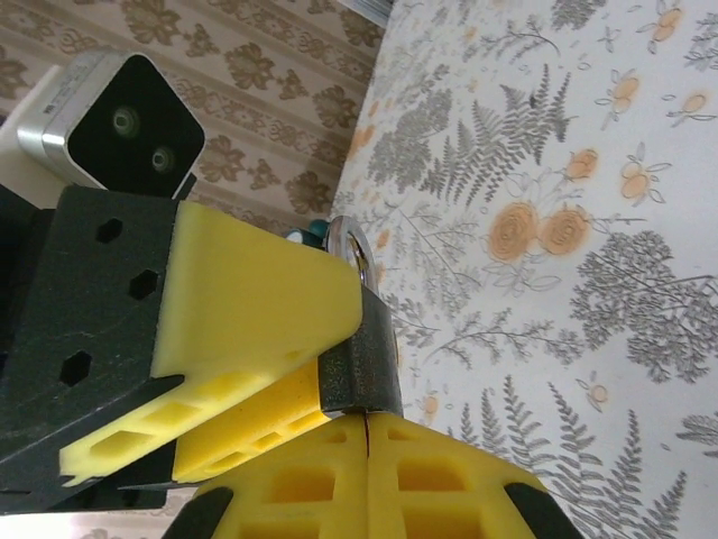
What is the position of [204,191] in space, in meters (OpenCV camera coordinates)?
(-0.222, -0.109, 0.617)

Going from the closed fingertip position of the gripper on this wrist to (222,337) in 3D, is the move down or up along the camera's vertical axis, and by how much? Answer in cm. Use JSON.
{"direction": "up", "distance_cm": 2.4}

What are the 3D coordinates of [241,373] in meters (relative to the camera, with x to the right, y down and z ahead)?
(-0.022, 0.019, 0.081)

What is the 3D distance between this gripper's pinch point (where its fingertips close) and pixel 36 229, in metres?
0.086

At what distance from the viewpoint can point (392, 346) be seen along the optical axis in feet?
0.344

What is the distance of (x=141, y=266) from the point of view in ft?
0.261

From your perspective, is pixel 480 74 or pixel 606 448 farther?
pixel 480 74

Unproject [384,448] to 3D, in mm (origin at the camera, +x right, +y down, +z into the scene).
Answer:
(4, 31, 74)

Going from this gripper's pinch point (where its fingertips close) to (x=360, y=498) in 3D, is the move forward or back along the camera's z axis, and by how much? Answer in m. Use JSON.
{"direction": "back", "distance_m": 0.032}

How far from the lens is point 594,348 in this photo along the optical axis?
8.25 inches

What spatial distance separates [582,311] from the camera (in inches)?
8.69

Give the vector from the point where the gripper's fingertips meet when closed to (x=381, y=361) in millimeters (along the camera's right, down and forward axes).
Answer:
(3, -16, 3)

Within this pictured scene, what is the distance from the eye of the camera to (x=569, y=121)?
26.5 cm

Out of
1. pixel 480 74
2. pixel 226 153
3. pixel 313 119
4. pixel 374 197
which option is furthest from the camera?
pixel 313 119

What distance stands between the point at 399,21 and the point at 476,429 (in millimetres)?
531

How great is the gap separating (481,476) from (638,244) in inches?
7.25

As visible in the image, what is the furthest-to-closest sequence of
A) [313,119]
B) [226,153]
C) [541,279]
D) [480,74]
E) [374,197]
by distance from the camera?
[313,119]
[226,153]
[374,197]
[480,74]
[541,279]

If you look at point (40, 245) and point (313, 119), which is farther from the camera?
point (313, 119)

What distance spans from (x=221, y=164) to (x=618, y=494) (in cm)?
59.1

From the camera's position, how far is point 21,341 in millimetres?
77

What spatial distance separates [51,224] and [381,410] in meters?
0.083

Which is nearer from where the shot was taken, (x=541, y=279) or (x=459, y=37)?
(x=541, y=279)

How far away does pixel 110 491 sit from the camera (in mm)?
111

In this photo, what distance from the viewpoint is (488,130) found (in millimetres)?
336

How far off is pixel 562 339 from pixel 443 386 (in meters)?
0.097

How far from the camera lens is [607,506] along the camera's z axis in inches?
7.24

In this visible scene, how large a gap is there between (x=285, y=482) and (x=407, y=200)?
367 millimetres
